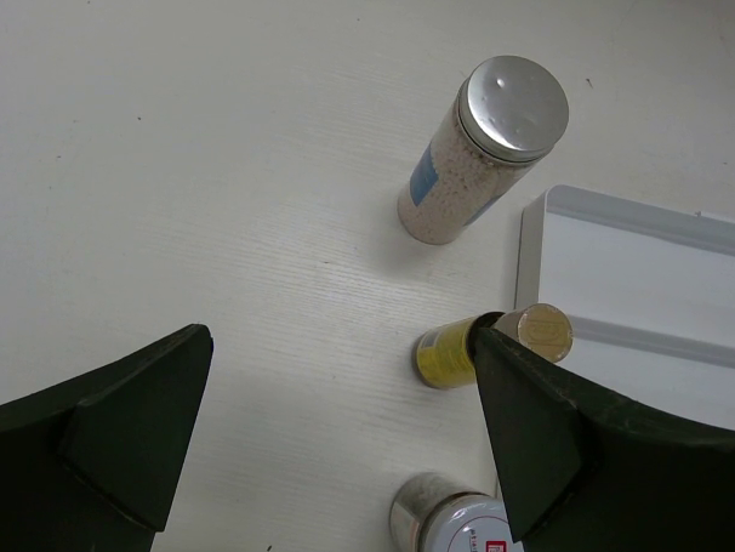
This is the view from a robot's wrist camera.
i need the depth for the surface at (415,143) 40.0 centimeters
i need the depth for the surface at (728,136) 46.2 centimeters
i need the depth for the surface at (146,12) 38.7 centimeters
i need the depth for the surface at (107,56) 37.1 centimeters
